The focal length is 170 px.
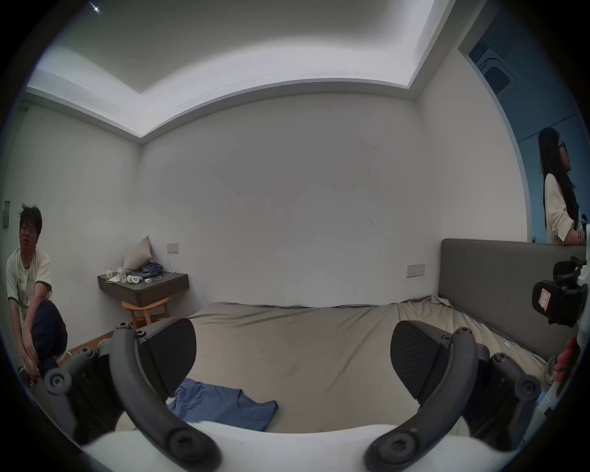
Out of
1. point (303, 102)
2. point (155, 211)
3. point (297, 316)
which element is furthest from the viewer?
point (155, 211)

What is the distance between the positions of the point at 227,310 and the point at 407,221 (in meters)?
1.579

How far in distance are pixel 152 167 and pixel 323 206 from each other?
1.996 meters

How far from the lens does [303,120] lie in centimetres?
128.0

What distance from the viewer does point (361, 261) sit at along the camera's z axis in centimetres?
125.2

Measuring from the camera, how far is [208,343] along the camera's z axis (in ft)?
2.539

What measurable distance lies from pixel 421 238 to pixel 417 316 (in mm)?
623

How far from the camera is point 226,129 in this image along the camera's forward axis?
1371mm

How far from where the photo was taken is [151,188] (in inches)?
59.24

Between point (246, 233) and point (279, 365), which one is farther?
point (246, 233)

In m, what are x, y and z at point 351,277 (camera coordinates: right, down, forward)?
(0.429, 0.314, 1.264)

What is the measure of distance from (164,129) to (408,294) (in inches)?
119.34

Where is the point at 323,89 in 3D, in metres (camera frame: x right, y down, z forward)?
(0.252, -1.336, 1.206)

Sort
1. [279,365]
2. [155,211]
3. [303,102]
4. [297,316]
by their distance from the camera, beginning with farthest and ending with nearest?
[155,211], [303,102], [297,316], [279,365]

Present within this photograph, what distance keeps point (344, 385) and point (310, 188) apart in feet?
4.048

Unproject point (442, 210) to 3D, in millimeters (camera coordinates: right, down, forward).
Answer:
(1252, -222, 1132)

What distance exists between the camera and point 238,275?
54.22 inches

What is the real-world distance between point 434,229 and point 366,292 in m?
0.788

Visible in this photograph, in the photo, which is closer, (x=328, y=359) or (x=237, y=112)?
(x=328, y=359)

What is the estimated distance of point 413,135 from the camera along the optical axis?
3.774 feet

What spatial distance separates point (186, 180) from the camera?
143.3cm

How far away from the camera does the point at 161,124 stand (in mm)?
1345

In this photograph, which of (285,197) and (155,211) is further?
(155,211)
